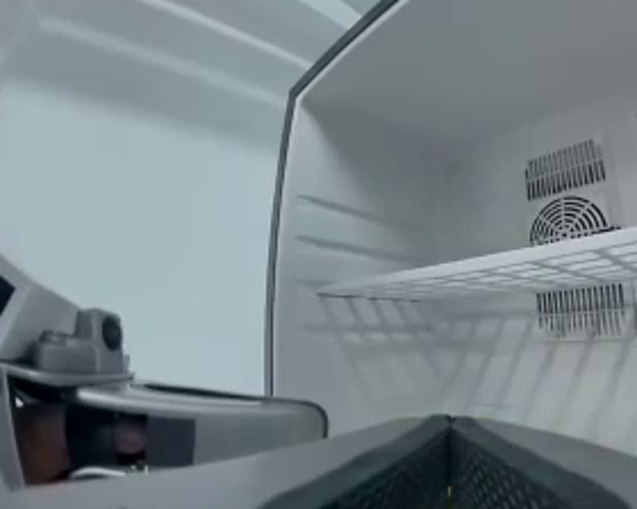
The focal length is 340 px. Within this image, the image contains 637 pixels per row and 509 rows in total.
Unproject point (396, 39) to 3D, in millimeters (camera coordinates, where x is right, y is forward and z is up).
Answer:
(53, 255, 178)

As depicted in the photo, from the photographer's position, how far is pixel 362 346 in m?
0.345

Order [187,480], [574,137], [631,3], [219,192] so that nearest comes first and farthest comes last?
[187,480] < [631,3] < [574,137] < [219,192]

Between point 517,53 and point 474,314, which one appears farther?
point 474,314

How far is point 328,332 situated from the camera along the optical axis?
0.332 metres

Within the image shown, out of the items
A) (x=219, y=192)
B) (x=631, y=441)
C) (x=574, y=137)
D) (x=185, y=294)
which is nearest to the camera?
(x=631, y=441)

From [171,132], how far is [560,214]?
2.825 ft

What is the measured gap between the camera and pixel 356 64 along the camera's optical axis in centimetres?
29.3

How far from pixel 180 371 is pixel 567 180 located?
0.796m

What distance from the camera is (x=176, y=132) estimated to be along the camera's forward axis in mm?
853

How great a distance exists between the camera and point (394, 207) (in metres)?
0.391

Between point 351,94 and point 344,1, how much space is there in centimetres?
76.8

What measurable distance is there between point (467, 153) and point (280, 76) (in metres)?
0.801

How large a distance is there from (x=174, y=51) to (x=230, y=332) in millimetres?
723

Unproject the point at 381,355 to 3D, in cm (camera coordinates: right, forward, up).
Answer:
(6.1, 35.2, -10.6)

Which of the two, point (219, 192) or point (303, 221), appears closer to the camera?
point (303, 221)

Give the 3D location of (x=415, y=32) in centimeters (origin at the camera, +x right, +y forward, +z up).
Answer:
(6.5, 24.3, 18.0)

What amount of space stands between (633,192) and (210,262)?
2.666 feet

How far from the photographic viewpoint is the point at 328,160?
361mm

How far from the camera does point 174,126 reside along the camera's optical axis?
853 millimetres

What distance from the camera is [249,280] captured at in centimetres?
86.4

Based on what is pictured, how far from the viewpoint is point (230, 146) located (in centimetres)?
91.1
